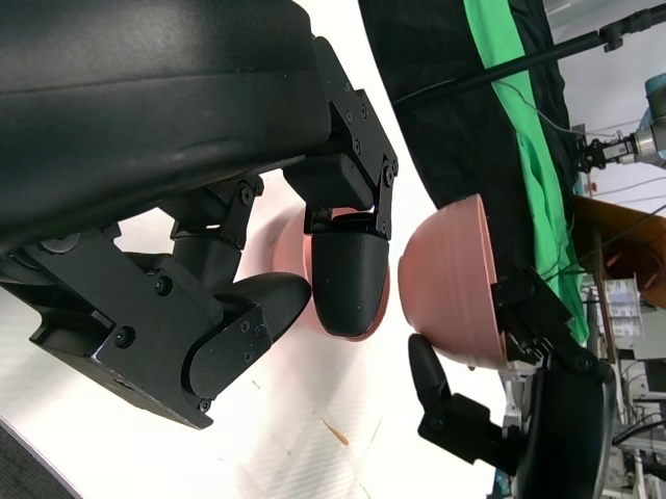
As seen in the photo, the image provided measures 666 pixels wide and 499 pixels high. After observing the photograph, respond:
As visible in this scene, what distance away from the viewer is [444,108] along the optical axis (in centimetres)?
80.3

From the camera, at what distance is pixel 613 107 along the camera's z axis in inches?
66.64

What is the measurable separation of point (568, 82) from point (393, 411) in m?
1.794

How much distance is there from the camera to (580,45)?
0.639 m

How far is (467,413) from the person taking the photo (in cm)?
24.0

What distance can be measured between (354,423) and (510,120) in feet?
2.099

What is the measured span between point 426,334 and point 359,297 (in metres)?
0.116

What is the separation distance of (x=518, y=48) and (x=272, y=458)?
790mm

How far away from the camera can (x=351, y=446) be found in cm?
37.9

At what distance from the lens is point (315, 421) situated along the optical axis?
344mm

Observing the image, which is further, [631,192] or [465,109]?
[631,192]

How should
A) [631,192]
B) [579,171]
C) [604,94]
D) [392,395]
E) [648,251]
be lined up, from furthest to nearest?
[604,94] > [631,192] > [579,171] > [648,251] > [392,395]

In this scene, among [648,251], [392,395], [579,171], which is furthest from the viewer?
[579,171]

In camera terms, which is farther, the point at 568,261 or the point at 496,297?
the point at 568,261

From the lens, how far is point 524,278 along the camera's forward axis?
22.6 cm

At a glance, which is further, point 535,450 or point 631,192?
point 631,192

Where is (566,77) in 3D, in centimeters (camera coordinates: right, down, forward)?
(95.7, -72.5, 171.7)

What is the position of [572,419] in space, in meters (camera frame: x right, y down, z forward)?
(0.113, 0.082, 0.197)

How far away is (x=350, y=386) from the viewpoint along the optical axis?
390 mm

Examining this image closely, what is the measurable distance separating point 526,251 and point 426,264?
740 millimetres

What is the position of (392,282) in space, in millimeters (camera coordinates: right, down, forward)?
(63, 38, 483)

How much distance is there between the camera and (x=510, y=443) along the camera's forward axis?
0.236 m

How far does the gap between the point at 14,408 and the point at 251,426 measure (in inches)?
5.67
